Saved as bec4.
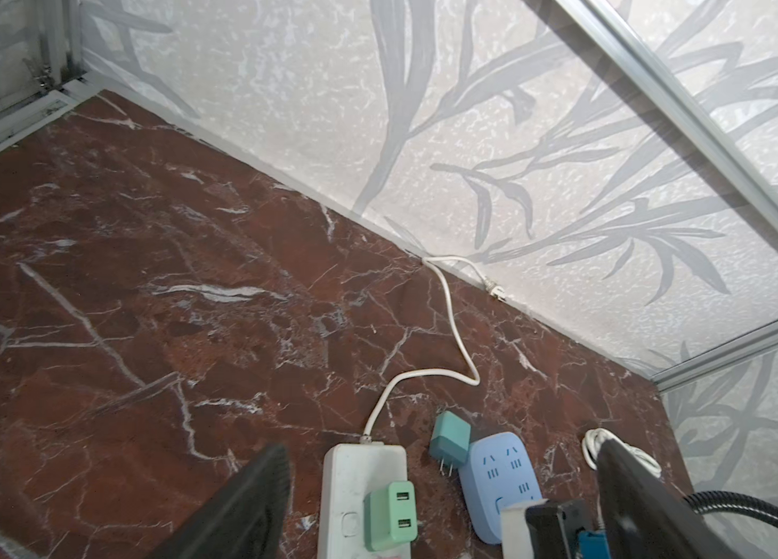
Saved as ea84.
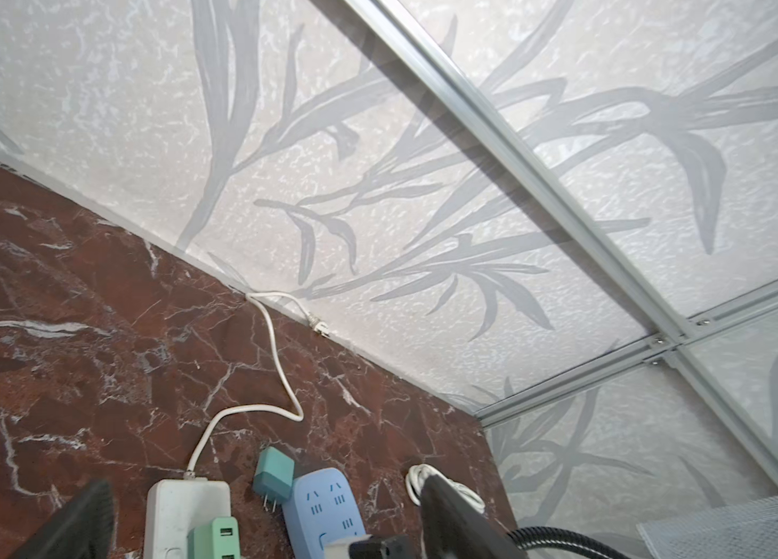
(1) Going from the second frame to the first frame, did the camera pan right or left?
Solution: left
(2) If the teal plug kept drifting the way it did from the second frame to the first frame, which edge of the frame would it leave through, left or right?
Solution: right
